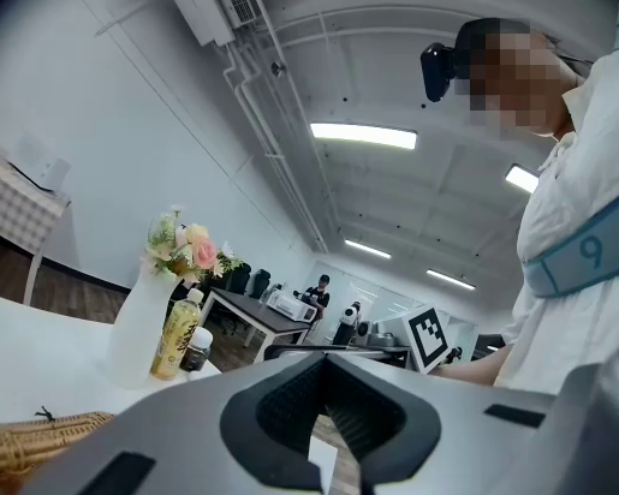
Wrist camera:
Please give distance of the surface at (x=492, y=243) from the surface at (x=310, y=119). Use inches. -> 169.5 inches or so.
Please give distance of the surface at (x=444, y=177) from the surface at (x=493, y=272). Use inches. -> 128.4 inches or so.
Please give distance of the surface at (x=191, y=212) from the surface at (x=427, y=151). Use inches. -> 136.2 inches or so.
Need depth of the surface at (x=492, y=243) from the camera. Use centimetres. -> Approximately 279.7 centimetres.
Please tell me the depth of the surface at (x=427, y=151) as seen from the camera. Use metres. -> The depth is 2.272 metres.
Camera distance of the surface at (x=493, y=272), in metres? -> Depth: 3.389 metres.
